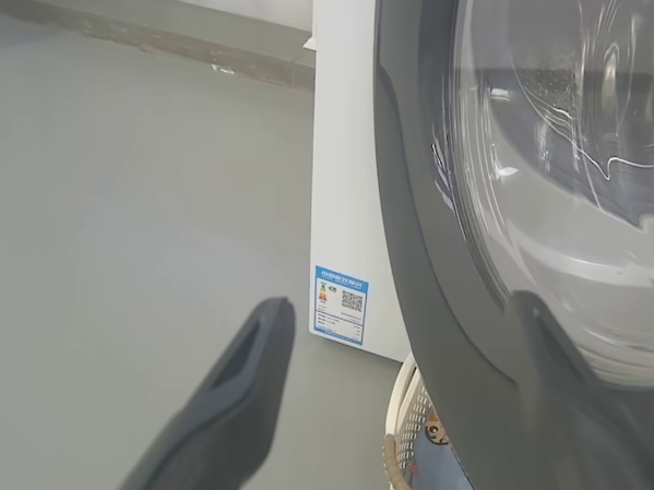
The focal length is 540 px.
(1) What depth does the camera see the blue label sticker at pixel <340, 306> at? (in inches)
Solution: 24.8 inches
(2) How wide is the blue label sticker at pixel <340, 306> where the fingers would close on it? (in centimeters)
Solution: 6.7 centimeters
